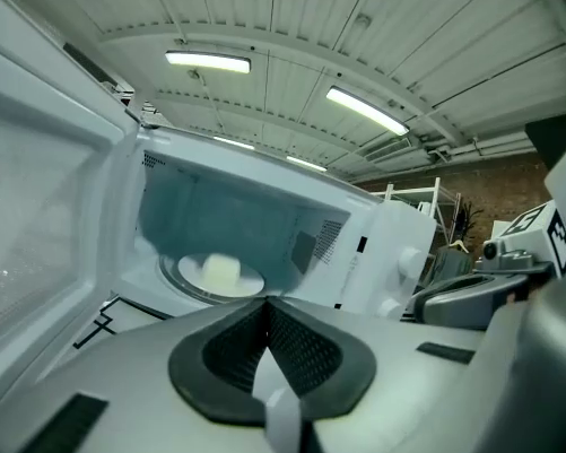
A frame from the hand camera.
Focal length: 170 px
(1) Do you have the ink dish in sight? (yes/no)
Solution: no
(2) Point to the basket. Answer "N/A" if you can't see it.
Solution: N/A
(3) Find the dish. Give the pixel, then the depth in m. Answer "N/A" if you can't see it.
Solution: [219, 271], 0.25 meters
